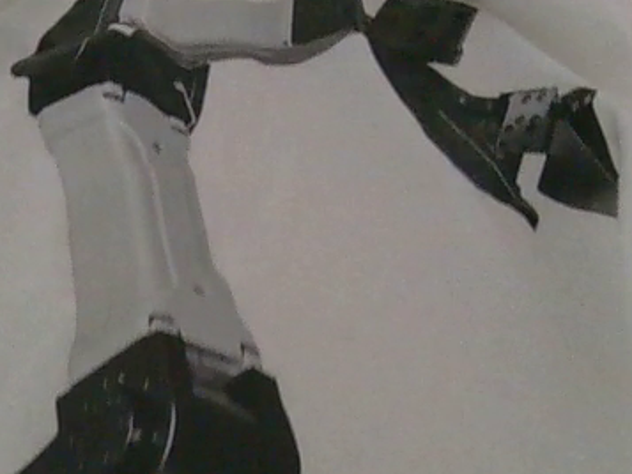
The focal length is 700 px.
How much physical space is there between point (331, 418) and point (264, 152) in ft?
0.294

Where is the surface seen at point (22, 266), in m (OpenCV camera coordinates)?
(-0.074, 0.007, 0.167)

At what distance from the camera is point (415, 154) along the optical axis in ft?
0.796

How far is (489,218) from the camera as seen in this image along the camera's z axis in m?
0.234

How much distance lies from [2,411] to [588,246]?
0.187 m

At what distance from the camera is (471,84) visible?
0.915 ft

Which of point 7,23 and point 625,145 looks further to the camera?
point 625,145

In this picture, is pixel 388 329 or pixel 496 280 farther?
pixel 496 280

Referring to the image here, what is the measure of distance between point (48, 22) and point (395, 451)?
0.176 meters

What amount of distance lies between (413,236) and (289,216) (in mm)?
39

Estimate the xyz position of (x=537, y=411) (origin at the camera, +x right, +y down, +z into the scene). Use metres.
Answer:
(0.058, 0.047, 0.191)

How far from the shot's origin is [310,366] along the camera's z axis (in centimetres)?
17.6

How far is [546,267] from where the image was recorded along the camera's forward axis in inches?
8.95

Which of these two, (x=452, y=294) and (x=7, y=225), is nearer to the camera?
(x=7, y=225)

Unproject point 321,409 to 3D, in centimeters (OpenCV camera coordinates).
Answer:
(0.1, 4.2, 16.9)

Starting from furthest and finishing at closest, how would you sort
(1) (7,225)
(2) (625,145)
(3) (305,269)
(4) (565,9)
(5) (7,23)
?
(4) (565,9), (2) (625,145), (5) (7,23), (3) (305,269), (1) (7,225)

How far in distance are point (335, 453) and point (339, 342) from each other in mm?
32

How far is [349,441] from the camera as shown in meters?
0.166

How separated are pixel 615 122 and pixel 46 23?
0.215 meters

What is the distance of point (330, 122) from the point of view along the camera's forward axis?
9.44 inches

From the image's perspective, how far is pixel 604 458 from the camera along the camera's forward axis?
0.615 feet

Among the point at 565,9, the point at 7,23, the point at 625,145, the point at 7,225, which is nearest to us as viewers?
the point at 7,225

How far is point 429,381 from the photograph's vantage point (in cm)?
18.5
